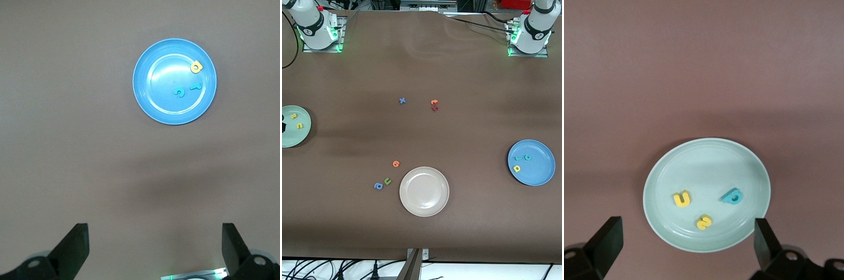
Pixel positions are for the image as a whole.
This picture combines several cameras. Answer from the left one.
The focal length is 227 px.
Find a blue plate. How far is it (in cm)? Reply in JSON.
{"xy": [162, 102], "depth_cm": 55.4}
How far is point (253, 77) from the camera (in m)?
0.547
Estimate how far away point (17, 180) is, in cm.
61.2
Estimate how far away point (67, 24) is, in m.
0.532
